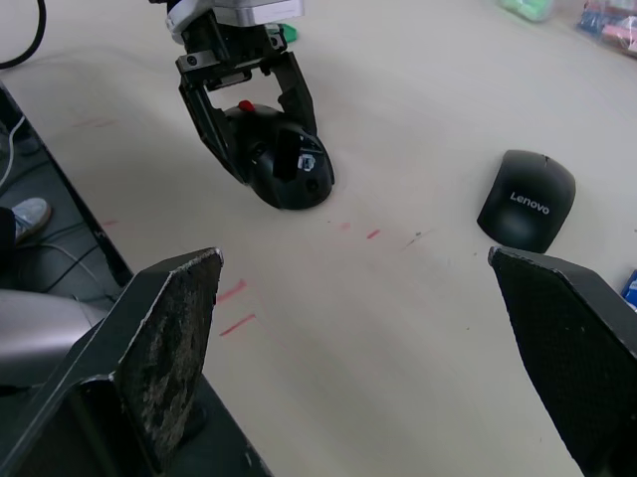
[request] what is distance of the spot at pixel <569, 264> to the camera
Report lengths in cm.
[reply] 7.8 cm
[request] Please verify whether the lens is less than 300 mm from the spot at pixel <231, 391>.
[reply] Yes
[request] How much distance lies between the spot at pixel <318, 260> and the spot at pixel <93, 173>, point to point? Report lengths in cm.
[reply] 17.5 cm
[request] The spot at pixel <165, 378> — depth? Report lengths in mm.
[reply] 66 mm
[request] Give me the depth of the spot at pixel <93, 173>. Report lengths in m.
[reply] 0.274 m
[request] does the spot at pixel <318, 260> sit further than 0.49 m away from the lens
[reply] No
